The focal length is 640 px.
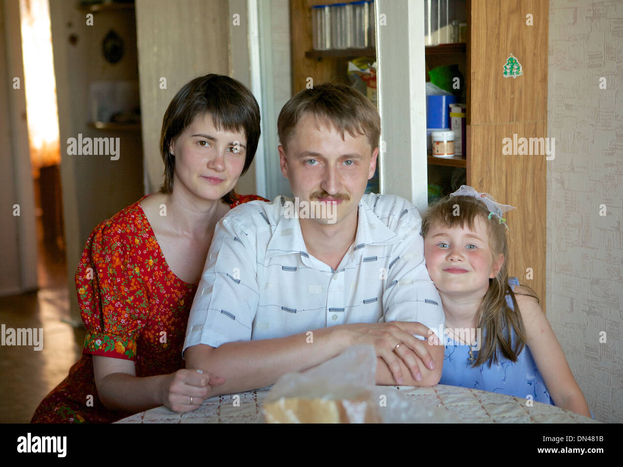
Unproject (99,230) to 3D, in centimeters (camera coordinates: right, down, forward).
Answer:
(-55, -1, 166)

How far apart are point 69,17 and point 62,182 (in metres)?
0.94

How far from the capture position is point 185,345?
133cm

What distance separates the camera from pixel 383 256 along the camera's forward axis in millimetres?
1524

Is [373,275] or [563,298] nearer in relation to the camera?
[373,275]

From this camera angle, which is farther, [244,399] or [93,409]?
[93,409]

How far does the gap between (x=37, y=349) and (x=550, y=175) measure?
2.86m

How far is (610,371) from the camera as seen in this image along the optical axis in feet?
6.02

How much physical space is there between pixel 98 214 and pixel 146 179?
36.9 inches

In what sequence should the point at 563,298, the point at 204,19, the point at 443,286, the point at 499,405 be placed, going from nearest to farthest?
the point at 499,405 < the point at 443,286 < the point at 563,298 < the point at 204,19

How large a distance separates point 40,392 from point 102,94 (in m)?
1.71

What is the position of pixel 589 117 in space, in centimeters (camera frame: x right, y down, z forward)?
(80, -33, 183)

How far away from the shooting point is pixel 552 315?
2.01 meters

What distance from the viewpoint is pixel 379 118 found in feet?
5.03

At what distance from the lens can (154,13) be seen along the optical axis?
2883 millimetres

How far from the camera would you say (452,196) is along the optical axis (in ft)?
5.37

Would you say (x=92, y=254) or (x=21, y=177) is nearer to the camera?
(x=92, y=254)

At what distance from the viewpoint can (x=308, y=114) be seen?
1472 millimetres

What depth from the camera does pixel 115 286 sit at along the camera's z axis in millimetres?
1613

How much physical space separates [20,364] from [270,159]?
1.75 m

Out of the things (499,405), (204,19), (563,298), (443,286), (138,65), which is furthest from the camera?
(138,65)

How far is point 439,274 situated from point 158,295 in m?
0.73

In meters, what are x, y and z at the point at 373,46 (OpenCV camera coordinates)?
(0.21, -0.65, 2.21)
